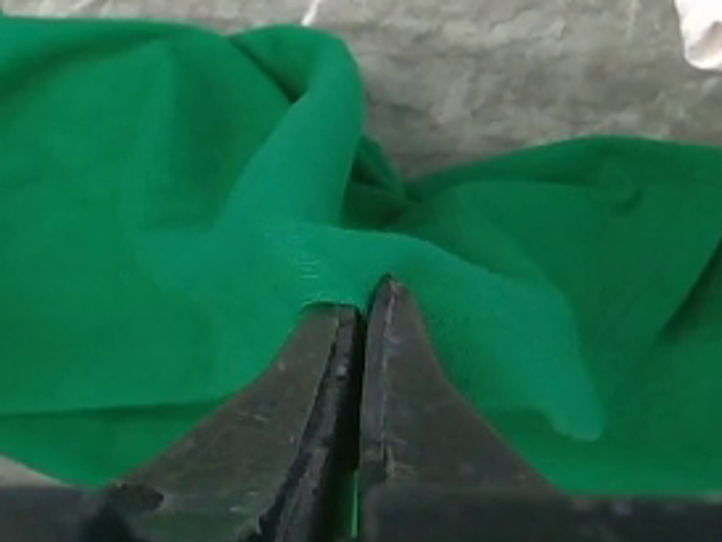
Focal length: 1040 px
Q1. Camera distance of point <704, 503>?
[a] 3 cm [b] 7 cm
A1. a

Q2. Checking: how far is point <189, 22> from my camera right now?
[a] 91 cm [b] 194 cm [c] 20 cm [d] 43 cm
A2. d

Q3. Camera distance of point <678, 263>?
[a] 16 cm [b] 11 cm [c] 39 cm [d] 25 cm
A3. c

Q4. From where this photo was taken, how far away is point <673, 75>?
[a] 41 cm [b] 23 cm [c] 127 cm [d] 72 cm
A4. a

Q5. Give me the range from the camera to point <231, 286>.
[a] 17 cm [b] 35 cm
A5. b

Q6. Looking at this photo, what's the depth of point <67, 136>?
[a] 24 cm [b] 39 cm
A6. b

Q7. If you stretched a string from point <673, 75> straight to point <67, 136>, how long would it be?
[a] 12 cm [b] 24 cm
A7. b

